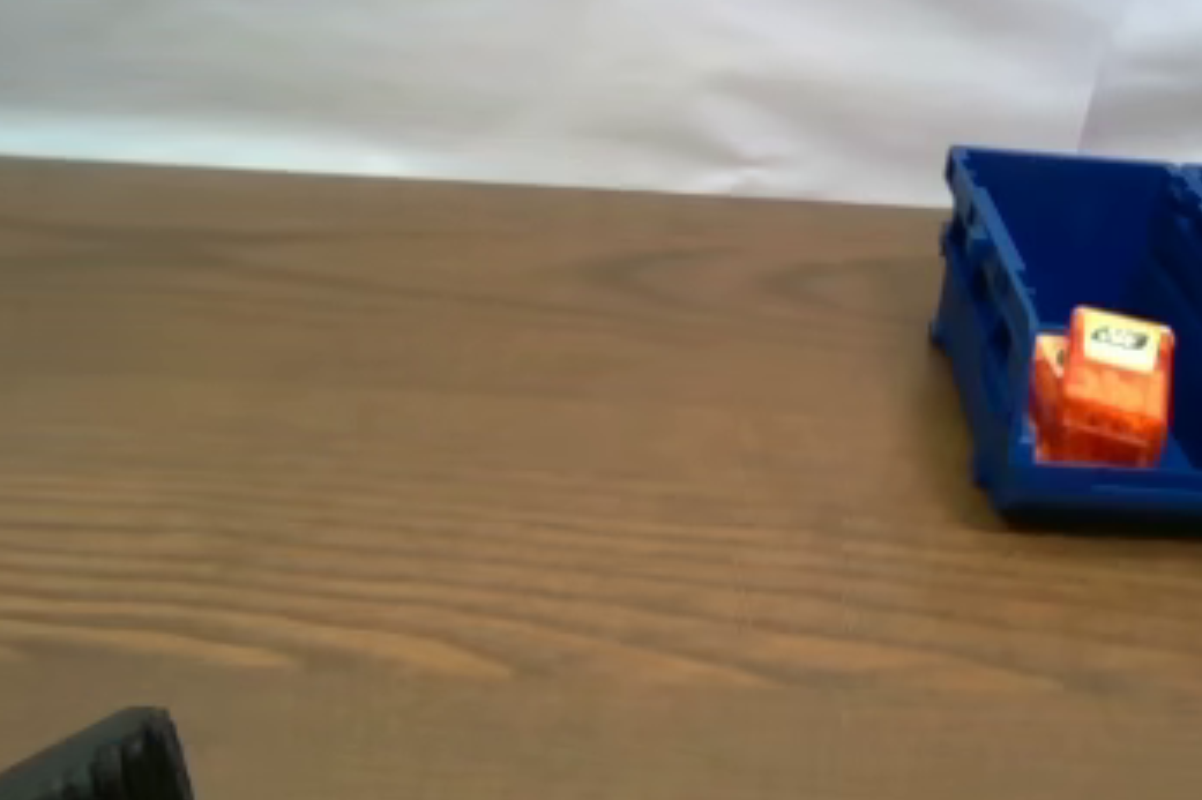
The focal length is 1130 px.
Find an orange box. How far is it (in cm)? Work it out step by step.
Location: (1120, 358)
Edge pixels: (1061, 381), (1167, 394)
Apparent size = √((1167 − 1061)² + (394 − 381)²) = 107 px
True size ≈ 3.6 cm
Distance = focal length × true size / apparent size = 1130 × 3.6 / 107 = 38.0 cm
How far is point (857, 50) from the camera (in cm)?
57.6
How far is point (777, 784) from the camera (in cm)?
30.0
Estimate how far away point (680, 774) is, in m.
0.30
